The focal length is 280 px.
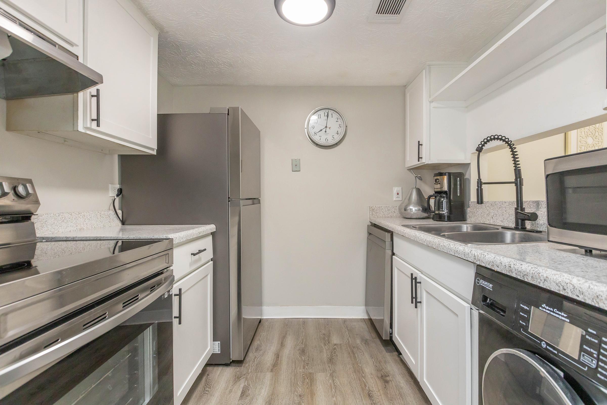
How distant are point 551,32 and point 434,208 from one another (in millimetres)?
1184

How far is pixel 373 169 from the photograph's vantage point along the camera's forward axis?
262 cm

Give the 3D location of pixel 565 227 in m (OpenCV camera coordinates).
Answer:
(0.80, 0.08, 0.84)

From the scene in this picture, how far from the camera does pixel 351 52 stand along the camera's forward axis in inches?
78.0

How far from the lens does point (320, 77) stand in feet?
7.91

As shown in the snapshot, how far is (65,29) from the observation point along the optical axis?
3.44 ft

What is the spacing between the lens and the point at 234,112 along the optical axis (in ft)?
5.76

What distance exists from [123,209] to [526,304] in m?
2.04

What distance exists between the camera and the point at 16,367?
57cm

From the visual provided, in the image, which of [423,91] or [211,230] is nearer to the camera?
[211,230]

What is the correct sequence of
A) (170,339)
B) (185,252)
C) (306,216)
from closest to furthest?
(170,339), (185,252), (306,216)

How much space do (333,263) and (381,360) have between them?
919 millimetres

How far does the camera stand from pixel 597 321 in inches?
21.1

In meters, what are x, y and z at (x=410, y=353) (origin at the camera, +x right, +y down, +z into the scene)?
(0.62, 0.87, 1.59)

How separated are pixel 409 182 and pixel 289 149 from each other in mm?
1185

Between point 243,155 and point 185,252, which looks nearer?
point 185,252

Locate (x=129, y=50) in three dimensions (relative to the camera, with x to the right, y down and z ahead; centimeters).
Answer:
(-90, -79, 143)

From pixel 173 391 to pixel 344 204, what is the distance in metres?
1.88

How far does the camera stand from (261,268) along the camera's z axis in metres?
2.59

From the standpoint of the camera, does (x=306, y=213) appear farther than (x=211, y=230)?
Yes

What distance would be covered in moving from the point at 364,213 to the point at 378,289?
744 mm

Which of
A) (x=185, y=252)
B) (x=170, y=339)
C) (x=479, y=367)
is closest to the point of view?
(x=479, y=367)

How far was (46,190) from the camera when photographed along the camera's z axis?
4.35 ft
